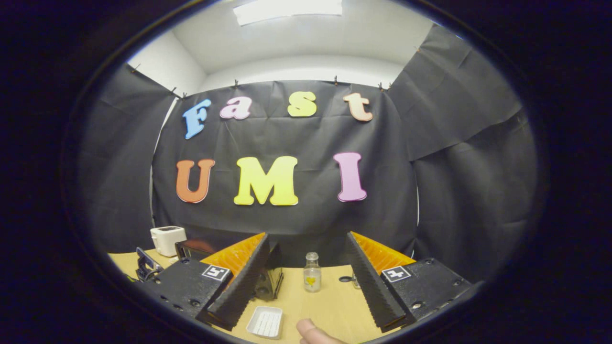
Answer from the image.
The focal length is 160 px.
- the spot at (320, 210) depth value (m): 0.77
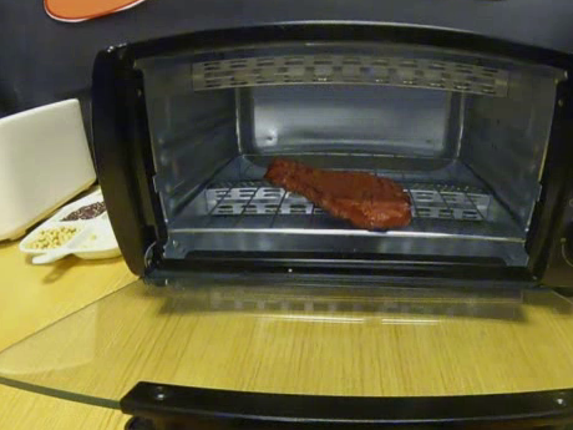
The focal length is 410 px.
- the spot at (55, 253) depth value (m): 0.33
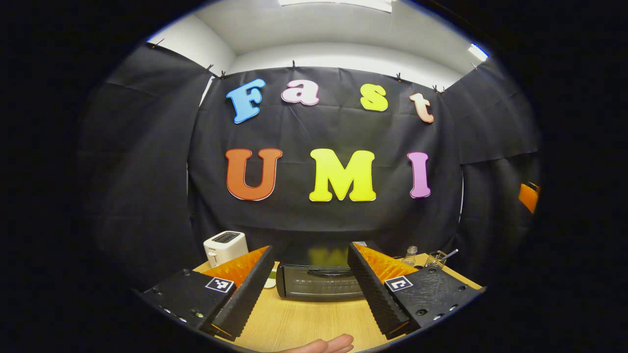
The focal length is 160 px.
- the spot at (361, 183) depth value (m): 0.75
